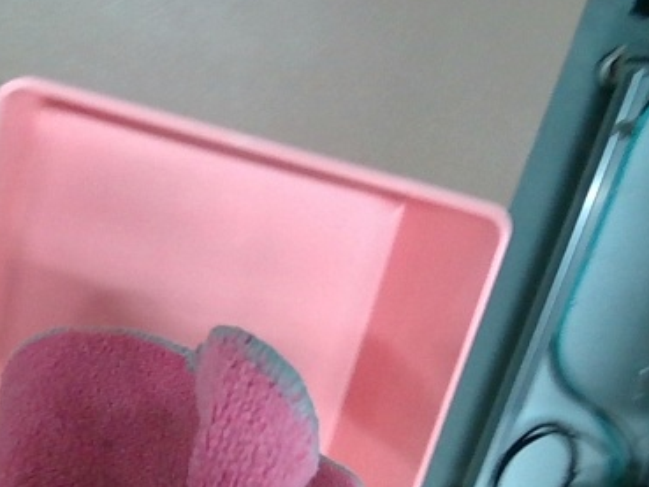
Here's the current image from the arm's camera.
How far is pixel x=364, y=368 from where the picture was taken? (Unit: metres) The depth is 0.433 metres.
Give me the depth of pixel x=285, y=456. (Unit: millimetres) Its depth is about 125 millimetres.
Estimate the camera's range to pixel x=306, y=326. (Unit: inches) 16.8 inches, roughly.
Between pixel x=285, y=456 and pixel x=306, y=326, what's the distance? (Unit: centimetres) roughly 30.1 centimetres
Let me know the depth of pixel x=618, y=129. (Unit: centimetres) Roughly 125.7 centimetres from the viewpoint.
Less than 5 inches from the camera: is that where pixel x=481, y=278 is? No
